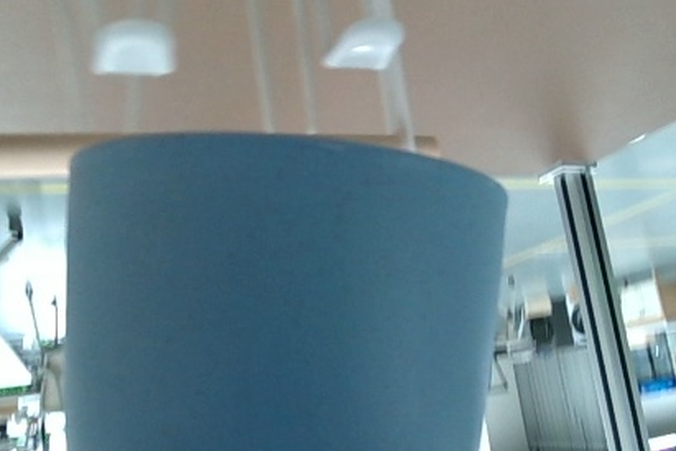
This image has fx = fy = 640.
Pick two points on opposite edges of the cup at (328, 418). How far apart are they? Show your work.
True size: about 6.9 cm
Endpoints: (62, 393), (480, 433)
Size in the image = sqrt((480 - 62)^2 + (433 - 393)^2) = 420 px
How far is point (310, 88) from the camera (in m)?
0.515
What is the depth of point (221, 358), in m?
0.087
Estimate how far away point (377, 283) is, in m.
0.088
